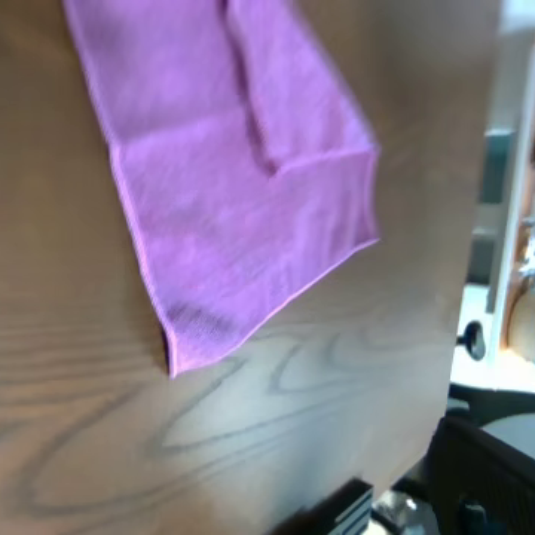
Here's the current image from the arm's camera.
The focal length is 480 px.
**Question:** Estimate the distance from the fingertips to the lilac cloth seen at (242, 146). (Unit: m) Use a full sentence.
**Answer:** The lilac cloth seen at (242, 146) lies roughly 0.282 metres from the fingertips.

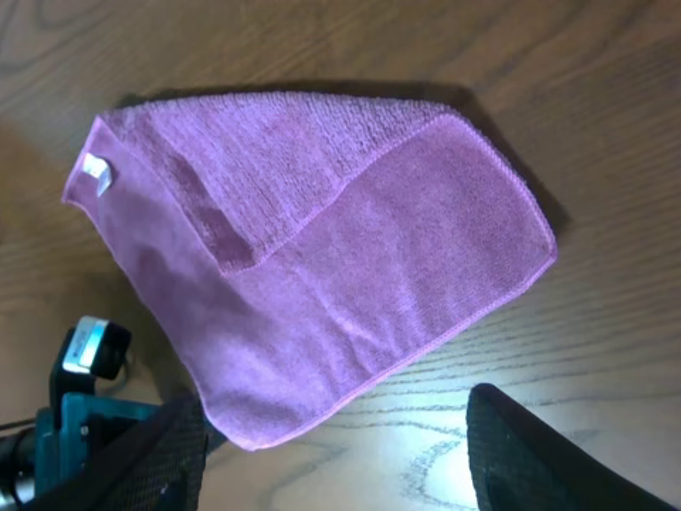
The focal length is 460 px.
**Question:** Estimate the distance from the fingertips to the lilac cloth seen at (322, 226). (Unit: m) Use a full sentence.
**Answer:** The lilac cloth seen at (322, 226) lies roughly 0.216 metres from the fingertips.

